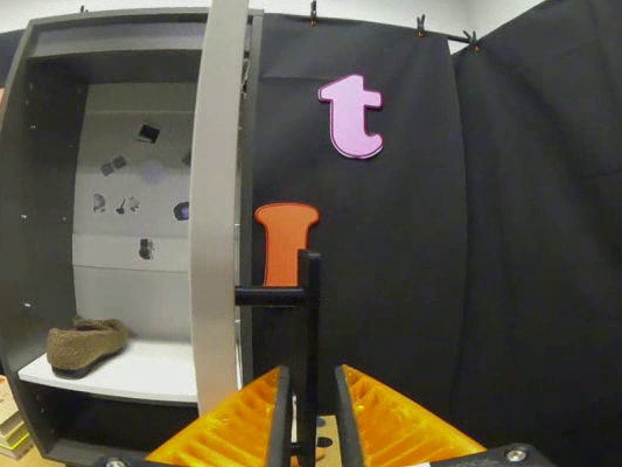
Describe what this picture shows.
An orange-fingered gripper is in front of an open cabinet with a brown shoe on a shelf, beside a black curtain with a purple letter t and an orange letter-like shape on it.

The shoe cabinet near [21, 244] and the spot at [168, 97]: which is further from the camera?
The spot at [168, 97]

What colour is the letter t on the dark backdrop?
Pinkish purple

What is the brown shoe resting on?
A white shelf in a cabinet

